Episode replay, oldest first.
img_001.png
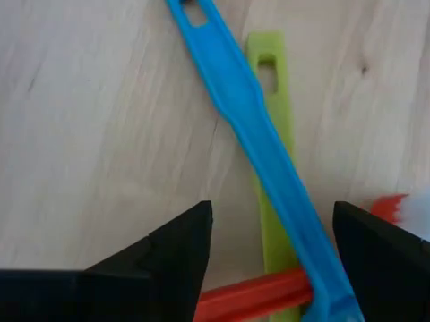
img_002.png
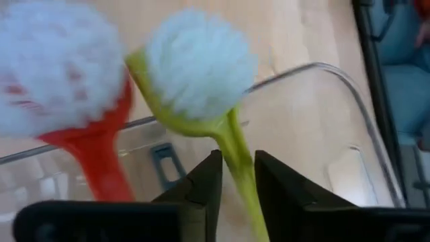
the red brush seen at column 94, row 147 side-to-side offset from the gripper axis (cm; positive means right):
-5.6
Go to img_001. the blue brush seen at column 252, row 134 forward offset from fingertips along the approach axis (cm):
3.0
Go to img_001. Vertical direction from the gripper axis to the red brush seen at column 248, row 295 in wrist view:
down
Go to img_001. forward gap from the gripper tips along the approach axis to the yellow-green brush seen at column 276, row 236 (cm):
1.3
